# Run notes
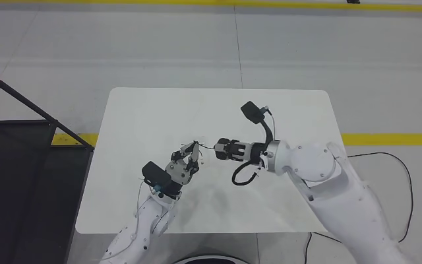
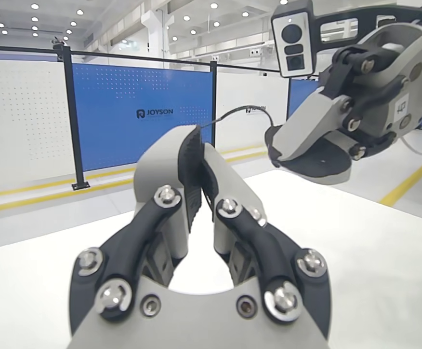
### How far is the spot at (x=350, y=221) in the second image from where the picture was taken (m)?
0.51 m from the camera.

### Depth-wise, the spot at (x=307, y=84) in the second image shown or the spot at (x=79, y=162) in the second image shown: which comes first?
The spot at (x=79, y=162) in the second image shown.

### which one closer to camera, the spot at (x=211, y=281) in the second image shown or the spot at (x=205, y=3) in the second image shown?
The closer one is the spot at (x=211, y=281) in the second image shown.

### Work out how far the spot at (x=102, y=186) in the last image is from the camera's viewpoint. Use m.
Roughly 2.02 m.

